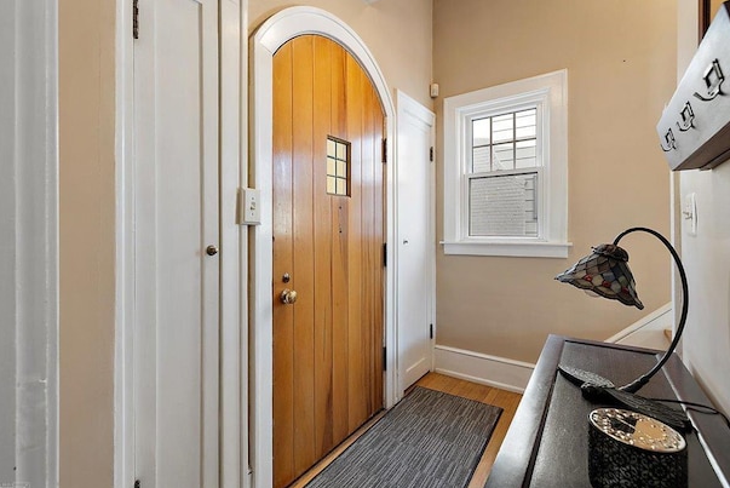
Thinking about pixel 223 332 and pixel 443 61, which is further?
pixel 443 61

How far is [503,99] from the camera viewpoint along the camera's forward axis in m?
2.55

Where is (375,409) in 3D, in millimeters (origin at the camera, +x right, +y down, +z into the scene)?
(68, 1037, 2207)

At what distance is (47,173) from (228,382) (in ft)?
3.78

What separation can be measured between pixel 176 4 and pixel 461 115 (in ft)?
7.16

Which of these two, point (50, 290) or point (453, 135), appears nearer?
point (50, 290)

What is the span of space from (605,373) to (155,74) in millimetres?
1702

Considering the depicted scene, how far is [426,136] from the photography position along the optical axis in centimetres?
279

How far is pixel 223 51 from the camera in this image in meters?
1.24

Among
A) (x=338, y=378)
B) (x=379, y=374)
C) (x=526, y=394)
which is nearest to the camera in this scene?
(x=526, y=394)

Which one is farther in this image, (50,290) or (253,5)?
(253,5)

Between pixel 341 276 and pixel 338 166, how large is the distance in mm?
596

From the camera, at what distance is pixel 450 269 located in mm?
2843

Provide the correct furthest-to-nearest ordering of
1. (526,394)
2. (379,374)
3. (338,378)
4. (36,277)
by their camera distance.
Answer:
(379,374)
(338,378)
(526,394)
(36,277)

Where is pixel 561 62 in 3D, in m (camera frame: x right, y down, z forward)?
(1.32, -1.22, 2.35)

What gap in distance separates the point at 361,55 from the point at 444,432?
2213mm

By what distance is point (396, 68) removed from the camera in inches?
94.1

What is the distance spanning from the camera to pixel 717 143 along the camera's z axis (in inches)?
27.6

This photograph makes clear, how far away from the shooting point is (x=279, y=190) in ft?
4.94

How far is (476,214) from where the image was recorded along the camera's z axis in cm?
277

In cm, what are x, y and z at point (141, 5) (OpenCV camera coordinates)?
(-67, -71, 102)

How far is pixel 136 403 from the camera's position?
1042 millimetres

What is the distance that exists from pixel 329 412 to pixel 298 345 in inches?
18.3
